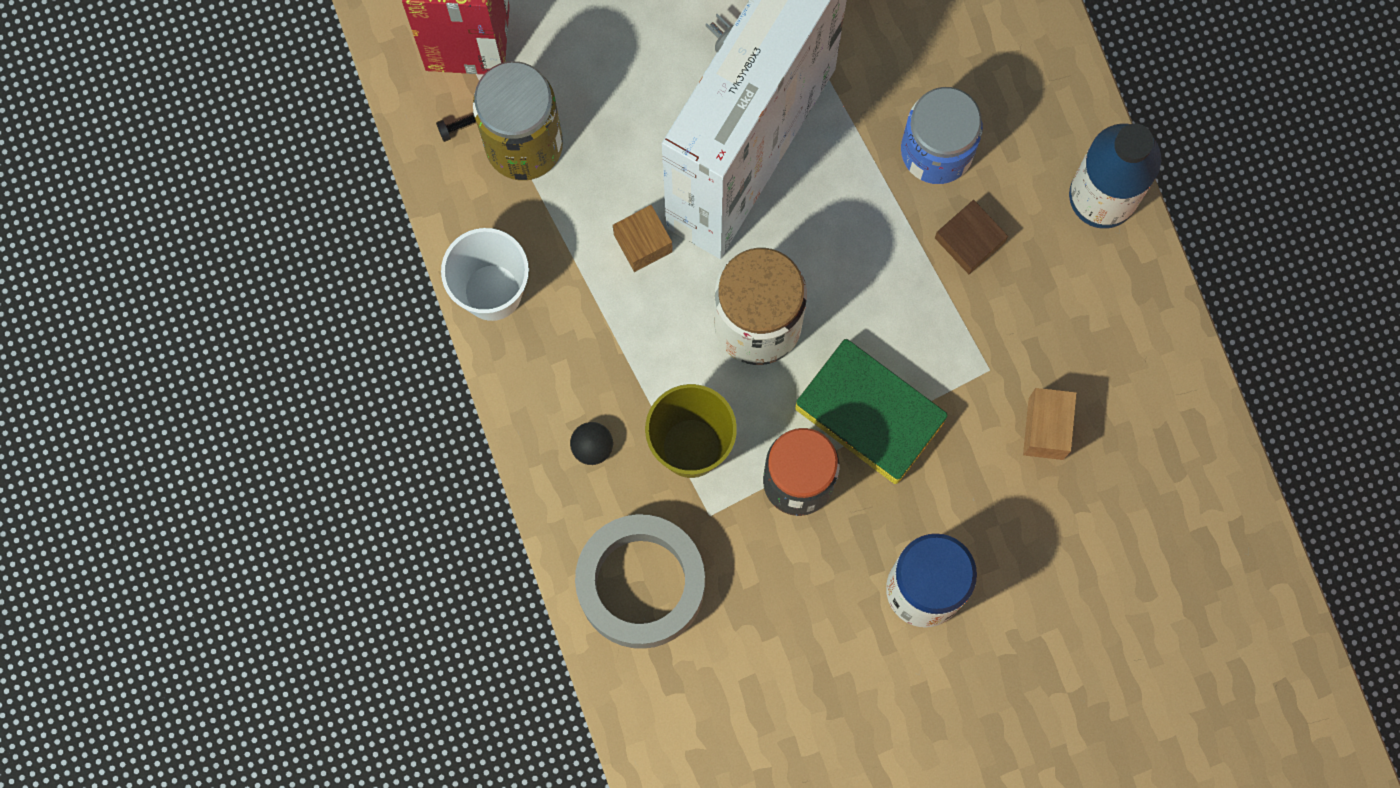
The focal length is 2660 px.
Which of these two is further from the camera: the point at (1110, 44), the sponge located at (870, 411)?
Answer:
the point at (1110, 44)
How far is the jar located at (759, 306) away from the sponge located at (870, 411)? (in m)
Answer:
roughly 0.16 metres
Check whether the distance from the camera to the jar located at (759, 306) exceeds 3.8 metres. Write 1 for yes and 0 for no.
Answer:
0
